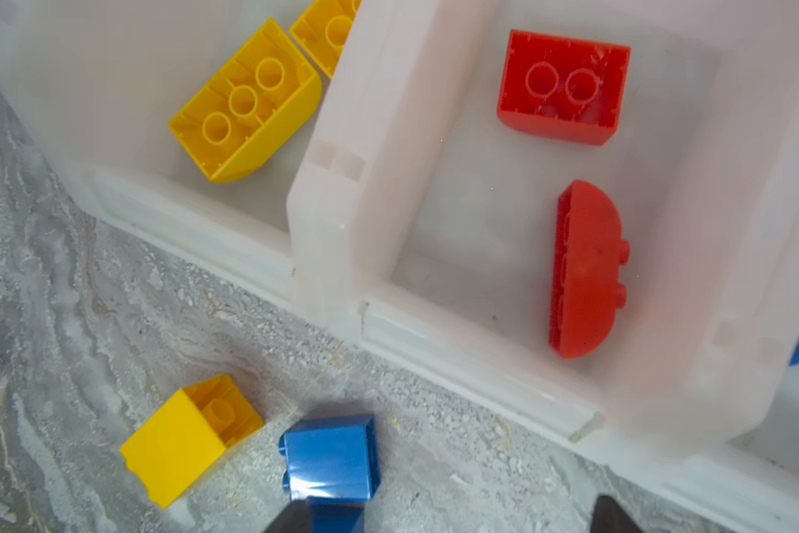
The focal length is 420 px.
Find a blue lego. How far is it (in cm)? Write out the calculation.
Location: (330, 451)
Edge pixels: (287, 463), (377, 457)
Size in the image = sqrt((377 - 287)**2 + (463 - 457)**2) = 90 px
True size ~ 4.1 cm
Distance = focal length * true size / size in the image = 420 * 4.1 / 90 = 19.1 cm
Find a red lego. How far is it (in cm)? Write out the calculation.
Location: (562, 76)
Edge pixels: (502, 78), (622, 97)
Size in the image = sqrt((622 - 502)**2 + (97 - 78)**2) = 121 px
True size ~ 4.8 cm
Distance = focal length * true size / size in the image = 420 * 4.8 / 121 = 16.7 cm
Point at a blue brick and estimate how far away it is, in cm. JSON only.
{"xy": [339, 520], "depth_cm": 18.9}
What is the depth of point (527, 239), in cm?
19.2
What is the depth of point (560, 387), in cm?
15.0
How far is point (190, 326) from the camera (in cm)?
21.0
